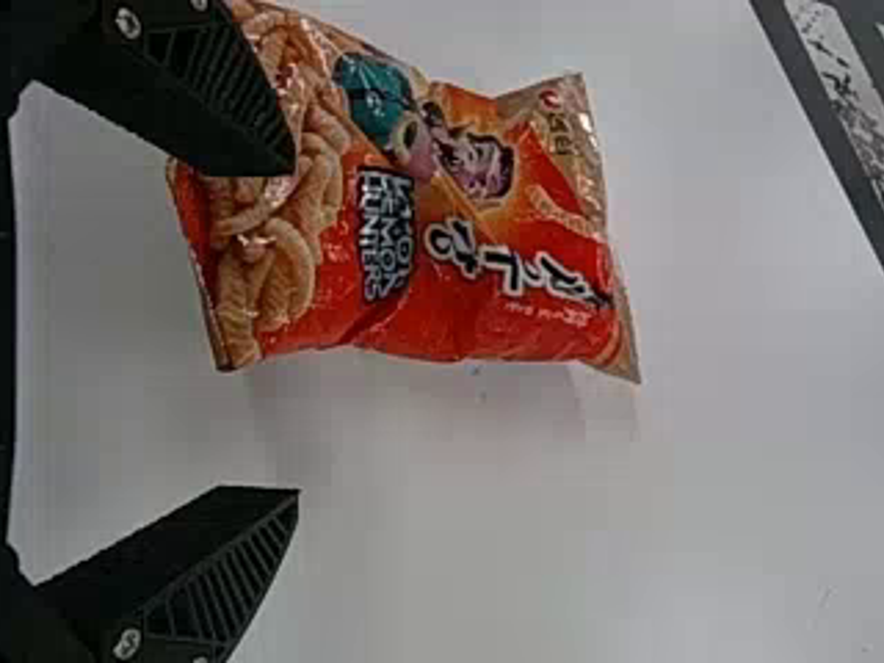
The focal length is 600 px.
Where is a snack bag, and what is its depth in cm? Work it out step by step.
Pixel: (421, 252)
Edge pixels: (169, 183), (602, 195)
Size in the image = √((602 - 169)² + (195 - 183)²) = 433 px
Physical size ≈ 18.0 cm
Distance = focal length × physical size / size in the image = 600 × 18.0 / 433 = 24.9 cm
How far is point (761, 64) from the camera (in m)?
0.525
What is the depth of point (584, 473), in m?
0.289
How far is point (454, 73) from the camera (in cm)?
35.6
